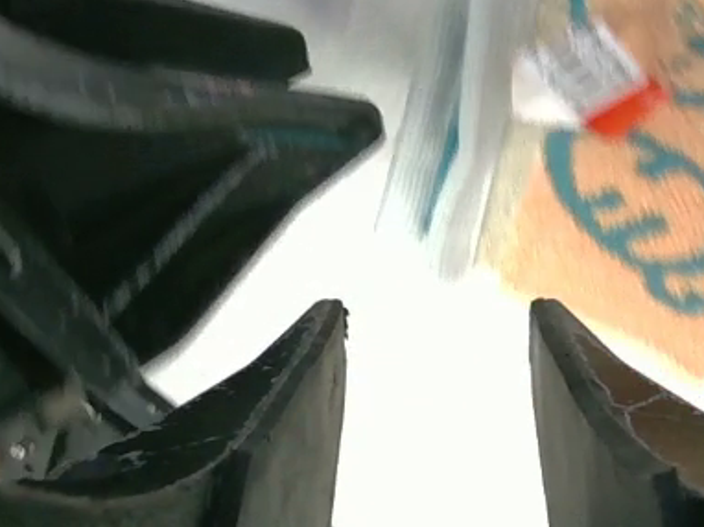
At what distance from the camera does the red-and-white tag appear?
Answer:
The red-and-white tag appears at a camera distance of 18.4 cm.
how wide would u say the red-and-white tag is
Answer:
The red-and-white tag measures 2.8 cm across.
